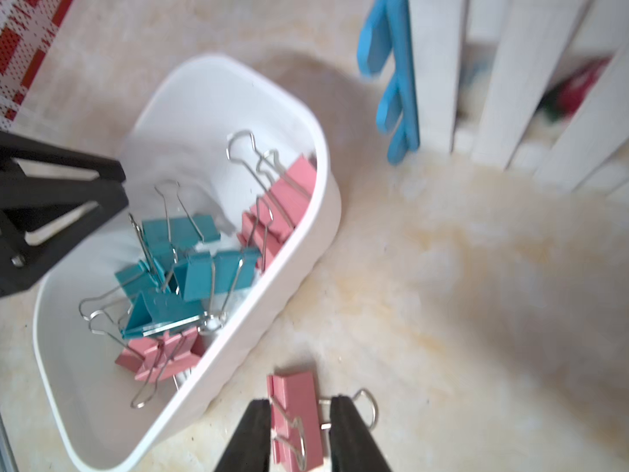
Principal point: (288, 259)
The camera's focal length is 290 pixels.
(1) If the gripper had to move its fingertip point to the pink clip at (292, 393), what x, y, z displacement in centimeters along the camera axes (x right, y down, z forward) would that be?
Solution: (-0.3, 2.6, 7.8)
